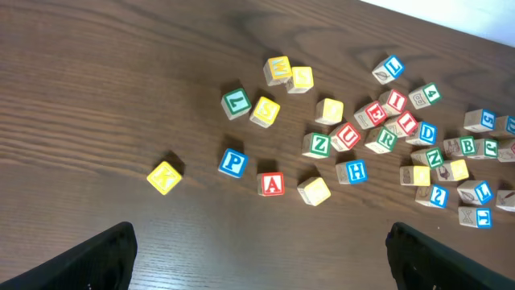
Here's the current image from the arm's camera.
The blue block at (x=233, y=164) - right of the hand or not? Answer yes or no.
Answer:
no
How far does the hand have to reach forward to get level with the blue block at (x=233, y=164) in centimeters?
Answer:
22.2 centimeters
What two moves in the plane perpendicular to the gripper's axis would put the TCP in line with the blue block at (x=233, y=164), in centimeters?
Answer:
3.3 centimeters left / 9.9 centimeters down
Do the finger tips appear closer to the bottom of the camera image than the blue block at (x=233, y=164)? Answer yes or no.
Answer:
yes
